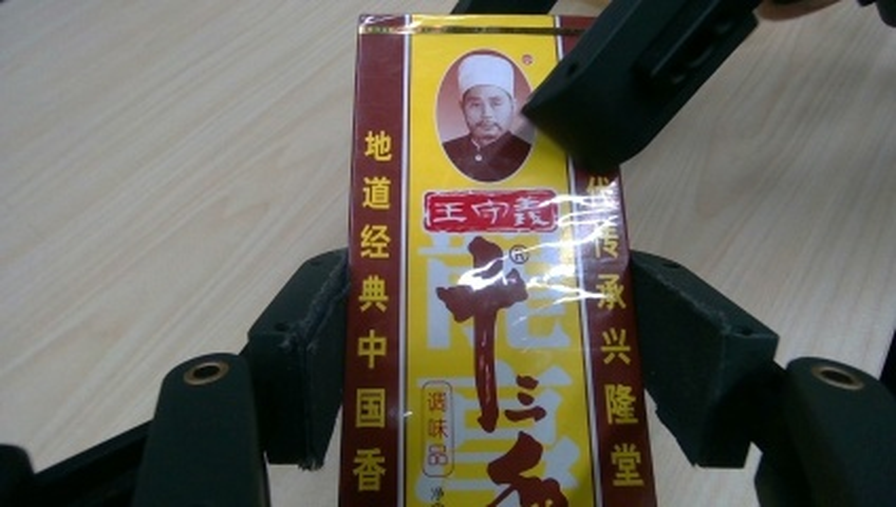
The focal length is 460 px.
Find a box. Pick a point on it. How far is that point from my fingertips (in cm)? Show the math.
Where the fingertips would meet: pixel (487, 284), depth ≈ 11.4 cm
Box: pixel (495, 419), depth ≈ 7.8 cm
Forward = object depth - fingertip depth = 7.8 - 11.4 = -3.6 cm
Right of the fingertips ≈ -0.2 cm
Down from the fingertips ≈ 2.1 cm
Total distance = sqrt(forward^2 + right^2 + down^2) = sqrt((-3.6)^2 + (-0.2)^2 + 2.1^2) = 4.2 cm
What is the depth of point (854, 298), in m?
0.16
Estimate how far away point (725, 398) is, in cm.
6.8
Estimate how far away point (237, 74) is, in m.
0.28
